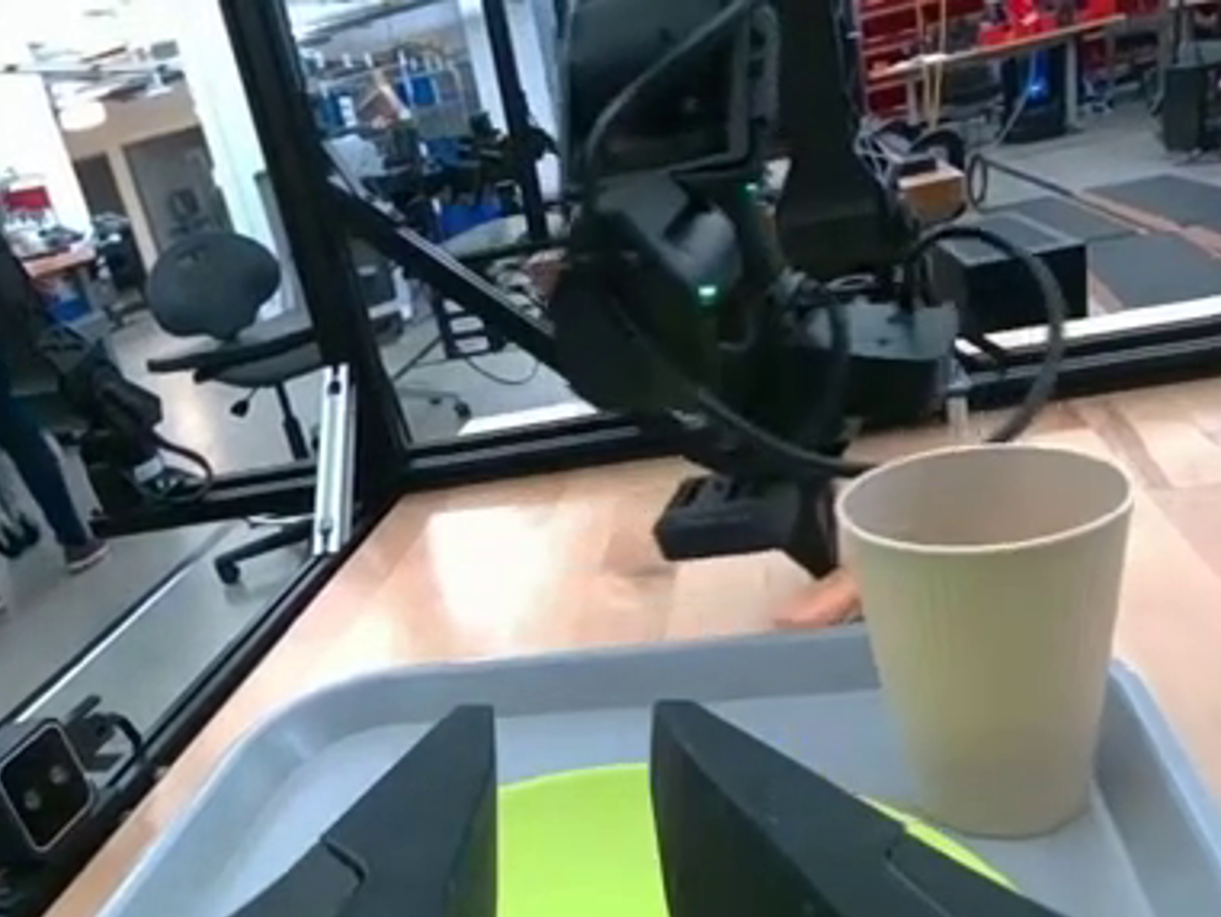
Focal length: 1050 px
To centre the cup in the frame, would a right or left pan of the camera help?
right

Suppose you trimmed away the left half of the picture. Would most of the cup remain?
yes

